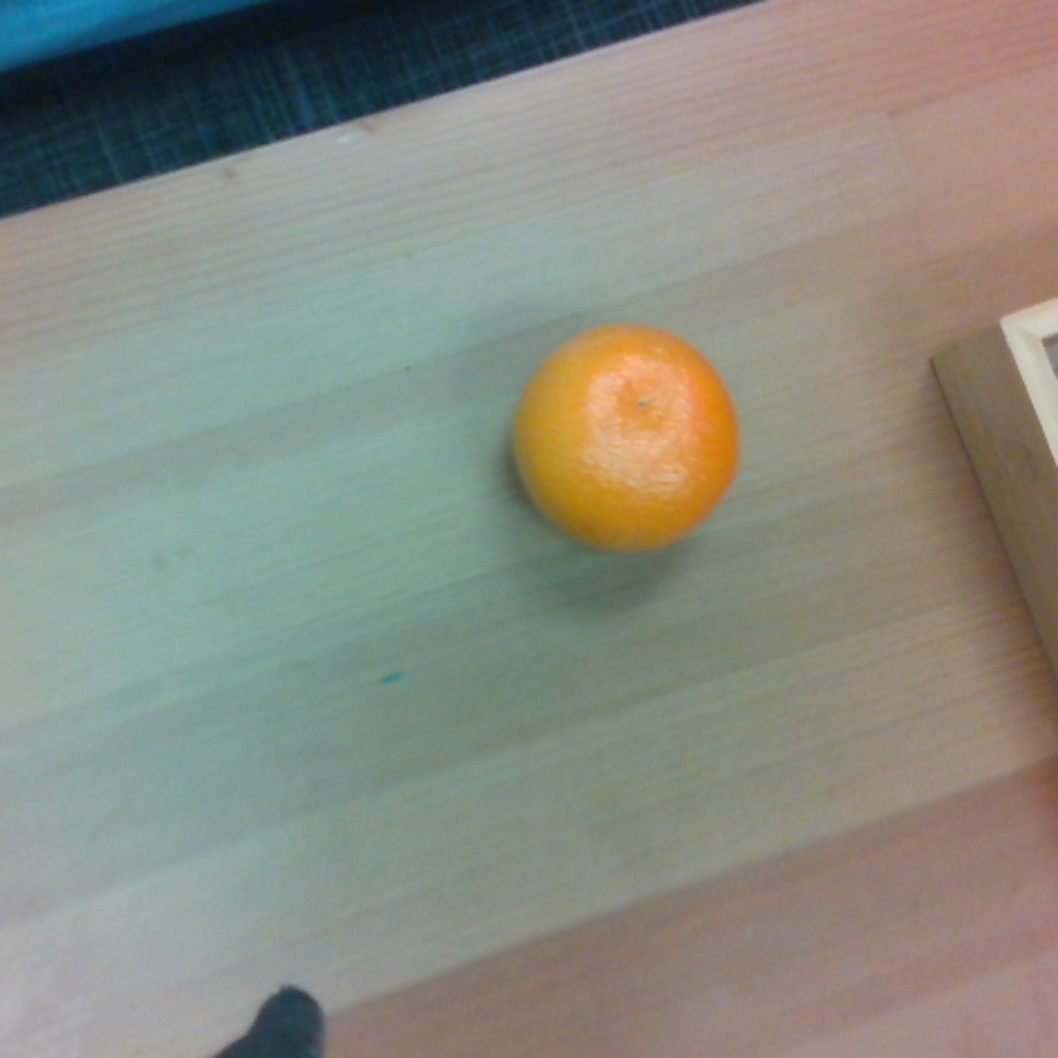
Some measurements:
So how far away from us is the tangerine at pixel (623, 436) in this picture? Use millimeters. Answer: 302 mm
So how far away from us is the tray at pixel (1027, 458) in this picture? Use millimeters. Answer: 317 mm
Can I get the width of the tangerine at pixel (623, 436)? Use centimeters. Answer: 5.1 cm
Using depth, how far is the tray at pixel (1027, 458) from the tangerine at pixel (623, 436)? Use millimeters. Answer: 98 mm
